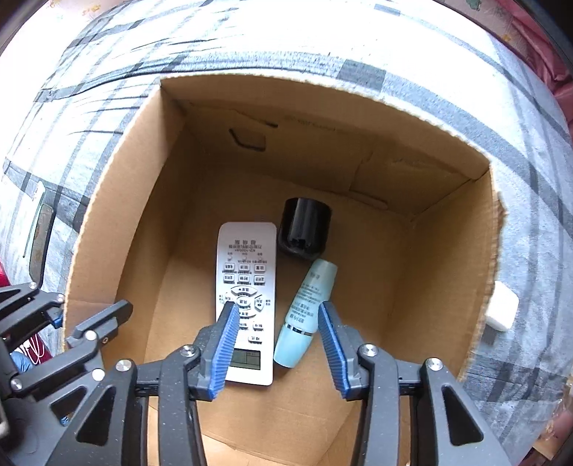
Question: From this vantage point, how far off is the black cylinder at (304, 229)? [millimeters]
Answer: Approximately 163 millimeters.

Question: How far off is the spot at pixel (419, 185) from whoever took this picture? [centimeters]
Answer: Approximately 13.6 centimeters.

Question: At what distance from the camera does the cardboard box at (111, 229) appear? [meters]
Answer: Approximately 0.112 meters.

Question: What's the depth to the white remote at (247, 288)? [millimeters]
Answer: Approximately 165 millimeters.

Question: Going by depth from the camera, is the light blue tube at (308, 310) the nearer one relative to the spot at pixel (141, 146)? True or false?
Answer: False.

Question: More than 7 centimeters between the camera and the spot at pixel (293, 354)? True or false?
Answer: True.

